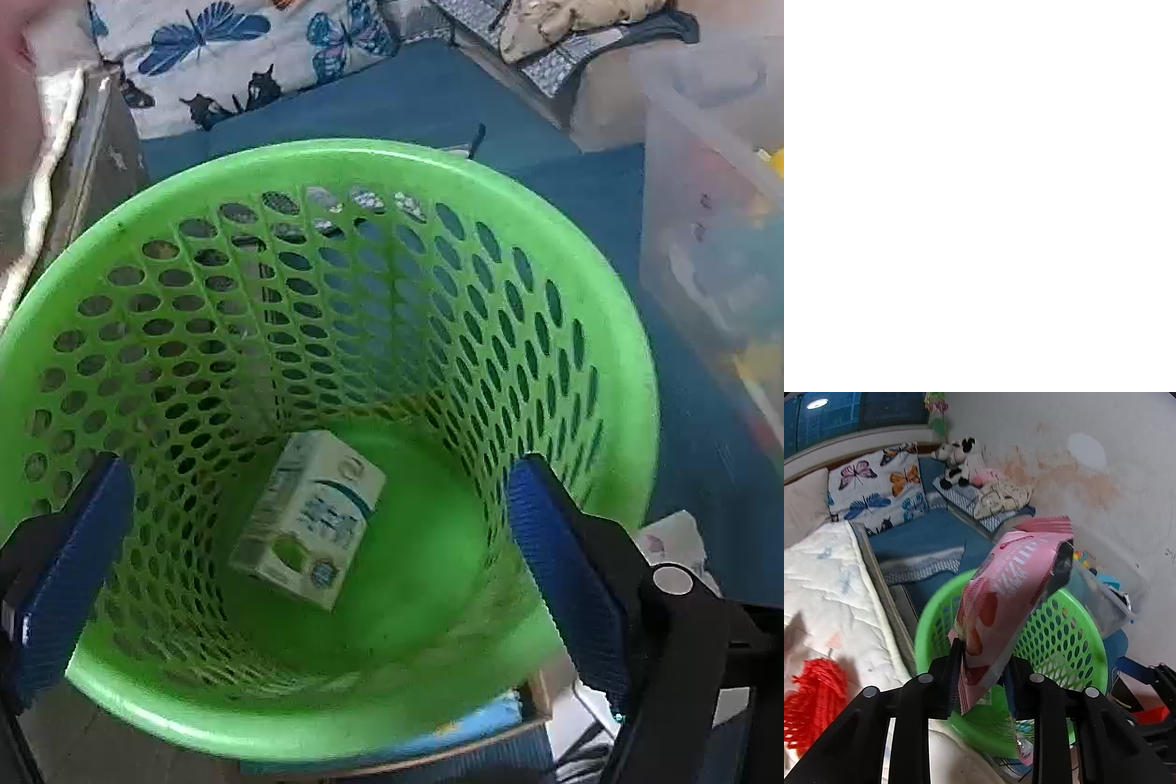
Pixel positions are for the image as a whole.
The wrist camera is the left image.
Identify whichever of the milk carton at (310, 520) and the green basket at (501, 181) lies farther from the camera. milk carton
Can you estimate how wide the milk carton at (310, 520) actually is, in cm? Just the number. 7.5
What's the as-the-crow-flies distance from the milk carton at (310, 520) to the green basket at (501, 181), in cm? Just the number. 24.6
